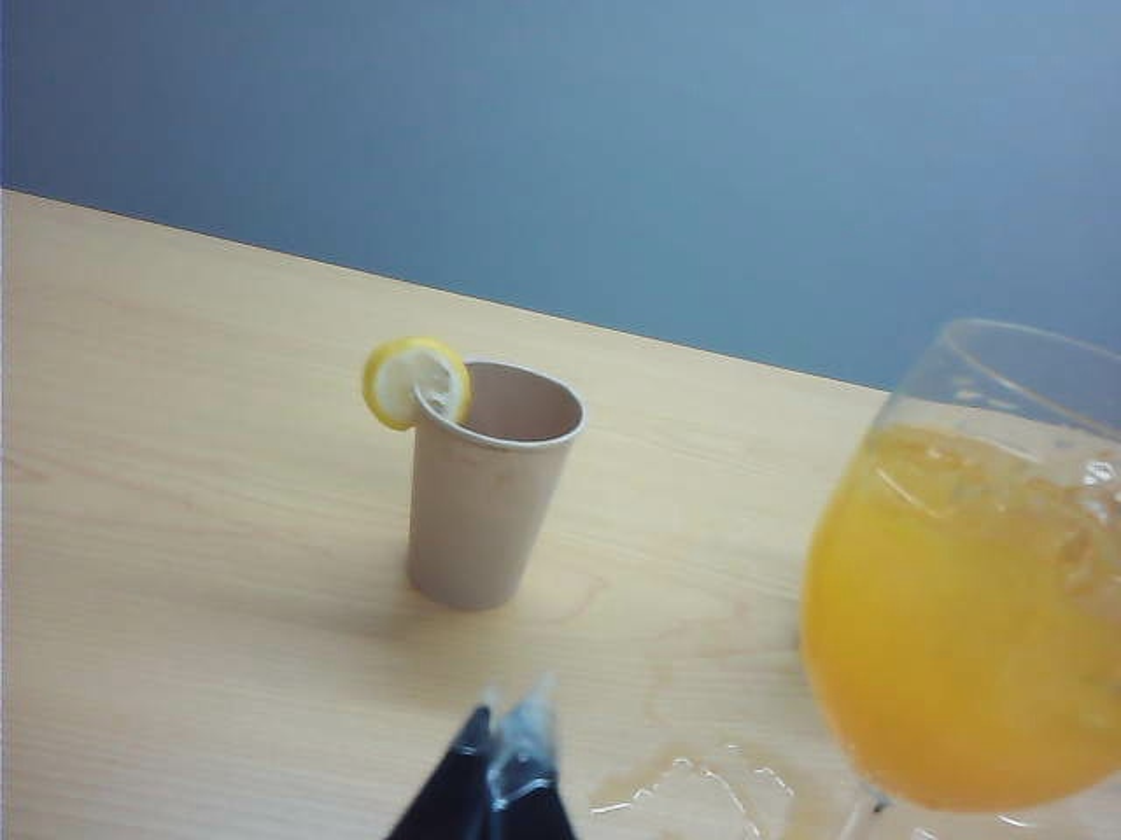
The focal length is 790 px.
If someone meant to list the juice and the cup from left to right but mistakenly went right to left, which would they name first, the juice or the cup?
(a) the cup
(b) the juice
b
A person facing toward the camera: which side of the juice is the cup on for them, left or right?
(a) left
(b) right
b
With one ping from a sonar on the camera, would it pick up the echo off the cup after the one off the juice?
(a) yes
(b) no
a
